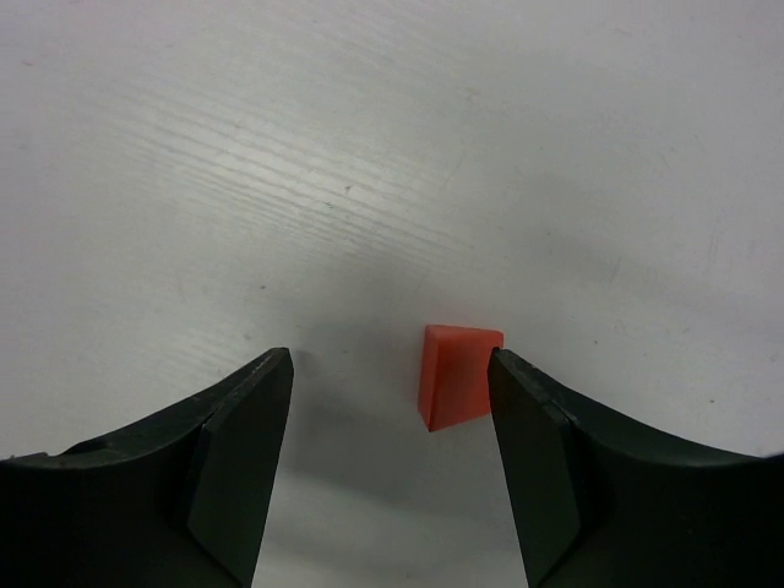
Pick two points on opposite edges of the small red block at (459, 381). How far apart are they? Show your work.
Physical size: about 3.4 cm
Edge pixels: (455, 424), (465, 328)
Size in pixels = sqrt((465 - 455)^2 + (424 - 328)^2) = 97 px
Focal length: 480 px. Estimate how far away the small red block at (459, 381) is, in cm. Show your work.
Depth = focal length * physical size / size in pixels = 480 * 3.4 / 97 = 16.8 cm
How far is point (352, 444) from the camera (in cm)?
17.5
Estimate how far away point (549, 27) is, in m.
0.173
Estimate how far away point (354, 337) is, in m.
0.173
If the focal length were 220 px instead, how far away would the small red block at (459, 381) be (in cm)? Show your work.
Depth = focal length * physical size / size in pixels = 220 * 3.4 / 97 = 7.7 cm
